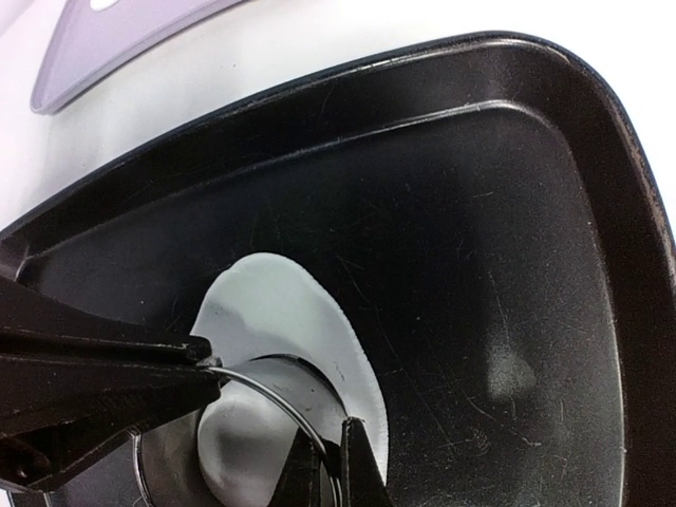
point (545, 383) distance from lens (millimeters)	109
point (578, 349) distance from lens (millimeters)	108
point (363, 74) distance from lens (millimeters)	113
